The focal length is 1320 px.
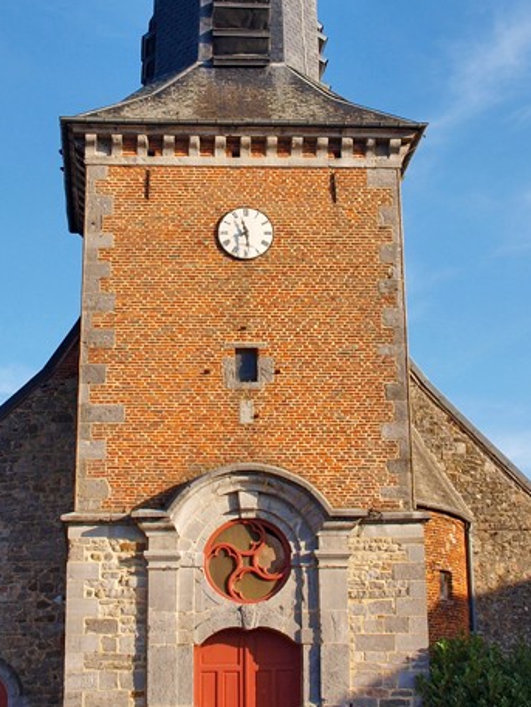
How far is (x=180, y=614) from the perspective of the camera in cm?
1659

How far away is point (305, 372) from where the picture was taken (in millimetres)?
17659

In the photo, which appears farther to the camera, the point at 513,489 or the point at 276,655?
the point at 513,489

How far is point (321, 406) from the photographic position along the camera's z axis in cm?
1750

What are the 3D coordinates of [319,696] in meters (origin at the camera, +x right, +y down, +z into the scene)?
(0.65, 4.11, 16.39)

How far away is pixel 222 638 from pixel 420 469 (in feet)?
16.0

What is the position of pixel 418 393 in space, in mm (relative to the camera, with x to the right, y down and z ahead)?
(2564, 661, 22320)

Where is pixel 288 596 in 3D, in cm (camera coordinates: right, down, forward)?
(29, 299, 1678)

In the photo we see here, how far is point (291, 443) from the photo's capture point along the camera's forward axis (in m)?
17.3

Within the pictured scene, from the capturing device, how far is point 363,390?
57.8 feet

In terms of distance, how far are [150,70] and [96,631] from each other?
30.0ft

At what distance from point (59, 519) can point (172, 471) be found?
2.70 meters

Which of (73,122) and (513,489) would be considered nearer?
(73,122)

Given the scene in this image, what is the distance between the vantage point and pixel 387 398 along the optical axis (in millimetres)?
17601

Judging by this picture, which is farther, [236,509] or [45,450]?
[45,450]

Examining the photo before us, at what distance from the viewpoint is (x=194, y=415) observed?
17348 mm

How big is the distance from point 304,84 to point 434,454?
6.58 m

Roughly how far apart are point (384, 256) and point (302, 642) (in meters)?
5.27

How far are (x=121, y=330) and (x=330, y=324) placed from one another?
281 centimetres

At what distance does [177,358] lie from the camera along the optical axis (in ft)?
57.6

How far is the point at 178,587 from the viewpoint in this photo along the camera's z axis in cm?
1665
